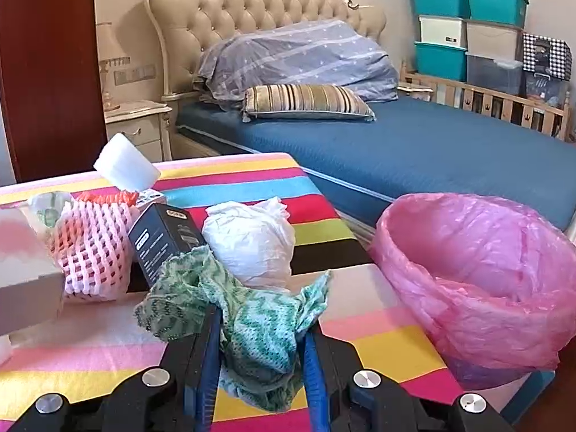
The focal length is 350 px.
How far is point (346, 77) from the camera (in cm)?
187.0
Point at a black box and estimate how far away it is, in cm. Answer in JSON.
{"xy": [165, 231], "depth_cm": 23.9}
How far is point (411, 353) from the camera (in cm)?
21.9
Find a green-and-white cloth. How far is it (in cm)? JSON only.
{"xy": [263, 326], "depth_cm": 10.5}
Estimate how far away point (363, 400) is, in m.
0.07
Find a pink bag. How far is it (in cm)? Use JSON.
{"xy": [490, 280], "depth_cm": 38.6}
